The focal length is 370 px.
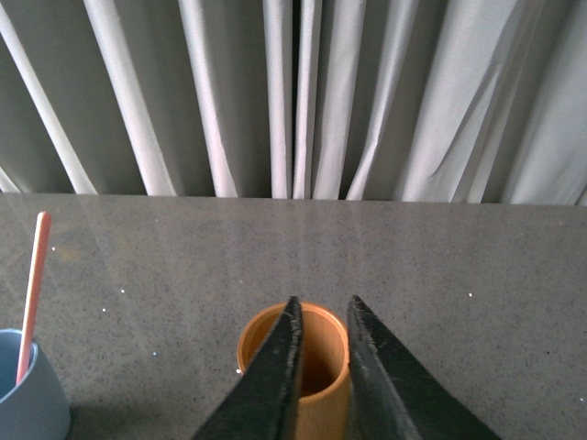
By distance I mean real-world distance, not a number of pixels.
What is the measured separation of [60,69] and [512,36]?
0.629 metres

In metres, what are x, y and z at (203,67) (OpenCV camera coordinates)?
(-0.127, -0.219, 0.510)

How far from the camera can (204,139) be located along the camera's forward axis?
2.038 ft

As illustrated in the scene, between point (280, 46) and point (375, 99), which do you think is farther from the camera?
point (375, 99)

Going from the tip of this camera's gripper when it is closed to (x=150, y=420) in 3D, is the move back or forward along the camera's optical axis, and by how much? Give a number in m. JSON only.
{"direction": "forward", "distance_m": 0.237}

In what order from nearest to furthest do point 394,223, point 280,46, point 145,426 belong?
1. point 145,426
2. point 280,46
3. point 394,223

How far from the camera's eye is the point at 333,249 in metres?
0.530

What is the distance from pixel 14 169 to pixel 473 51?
2.516ft

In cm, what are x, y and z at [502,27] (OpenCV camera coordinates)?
(25.0, -23.4, 43.2)

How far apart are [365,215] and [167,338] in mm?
350

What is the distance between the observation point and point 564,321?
1.372 feet

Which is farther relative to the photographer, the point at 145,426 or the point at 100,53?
the point at 100,53

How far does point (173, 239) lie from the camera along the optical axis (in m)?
0.556

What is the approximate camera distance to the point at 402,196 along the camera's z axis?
0.641m

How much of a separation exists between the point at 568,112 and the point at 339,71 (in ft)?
1.090

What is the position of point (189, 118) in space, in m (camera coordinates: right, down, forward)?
(-0.171, -0.173, 0.600)

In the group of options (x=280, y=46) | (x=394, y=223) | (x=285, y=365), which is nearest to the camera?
(x=285, y=365)

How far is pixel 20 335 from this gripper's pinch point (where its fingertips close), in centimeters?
31.0

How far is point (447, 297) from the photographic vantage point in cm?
45.1

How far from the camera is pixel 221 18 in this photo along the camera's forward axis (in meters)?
0.492

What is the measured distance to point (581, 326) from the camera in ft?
1.352

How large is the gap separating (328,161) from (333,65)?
0.491 ft

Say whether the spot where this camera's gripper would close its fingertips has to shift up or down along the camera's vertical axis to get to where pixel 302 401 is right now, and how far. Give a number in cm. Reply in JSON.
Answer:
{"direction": "down", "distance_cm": 8.4}

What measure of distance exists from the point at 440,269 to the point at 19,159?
28.76 inches

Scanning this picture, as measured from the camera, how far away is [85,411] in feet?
1.132

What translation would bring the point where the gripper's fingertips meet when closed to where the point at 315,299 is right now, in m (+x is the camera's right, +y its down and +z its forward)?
(0.019, 0.072, 0.354)

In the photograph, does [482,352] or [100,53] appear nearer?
[482,352]
